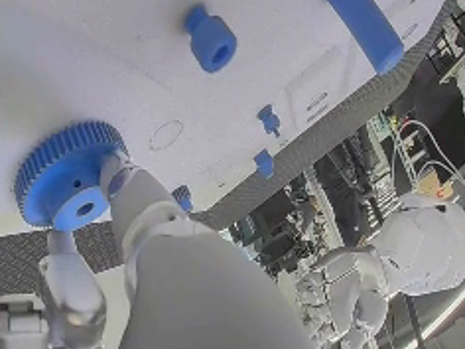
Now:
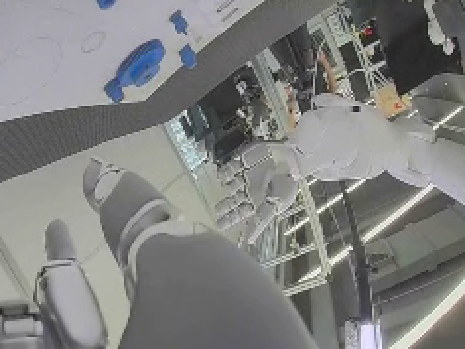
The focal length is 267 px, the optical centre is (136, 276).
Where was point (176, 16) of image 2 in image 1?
[265, 113]
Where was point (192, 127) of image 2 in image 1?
[239, 232]
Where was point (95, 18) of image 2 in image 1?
[178, 95]
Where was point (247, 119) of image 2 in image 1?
[296, 224]
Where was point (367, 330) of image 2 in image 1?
out of view
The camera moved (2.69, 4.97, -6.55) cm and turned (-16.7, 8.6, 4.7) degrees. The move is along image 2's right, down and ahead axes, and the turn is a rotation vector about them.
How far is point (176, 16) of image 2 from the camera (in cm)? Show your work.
In image 1: (265, 113)
Lens distortion: too large to triangulate
Depth by eye ≈ 22.3 cm
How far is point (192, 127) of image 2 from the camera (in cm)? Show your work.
In image 1: (239, 232)
Lens distortion: too large to triangulate
Depth by eye ≈ 183.6 cm
